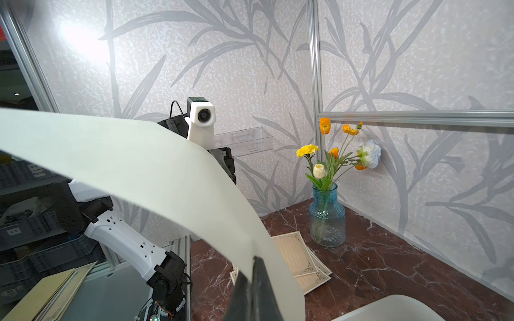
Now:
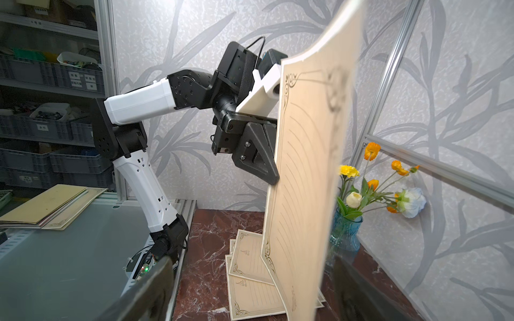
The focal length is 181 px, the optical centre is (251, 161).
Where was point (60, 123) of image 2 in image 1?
[32, 220]
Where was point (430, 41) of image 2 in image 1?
[333, 21]
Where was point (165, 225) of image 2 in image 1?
[156, 267]
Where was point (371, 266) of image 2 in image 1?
[364, 225]
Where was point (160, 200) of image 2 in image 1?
[143, 246]
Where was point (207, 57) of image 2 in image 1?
[154, 100]
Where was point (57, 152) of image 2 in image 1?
[36, 250]
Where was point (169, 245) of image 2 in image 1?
[168, 284]
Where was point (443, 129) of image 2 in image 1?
[369, 85]
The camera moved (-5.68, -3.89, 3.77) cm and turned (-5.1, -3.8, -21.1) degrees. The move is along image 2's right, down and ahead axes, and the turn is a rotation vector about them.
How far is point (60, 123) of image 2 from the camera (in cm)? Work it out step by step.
In image 1: (32, 220)
Lens distortion: small
Corrected for the turn = (32, 220) rotated by (5.1, 3.8, 21.1) degrees = (57, 126)
Disparity in x = 57 - 60 = -3 px, too small to triangulate
Depth by eye: about 158.3 cm
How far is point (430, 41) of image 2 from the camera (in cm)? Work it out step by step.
In image 1: (333, 21)
Lens distortion: small, but non-square pixels can throw off triangulation
Depth by eye: about 60.2 cm
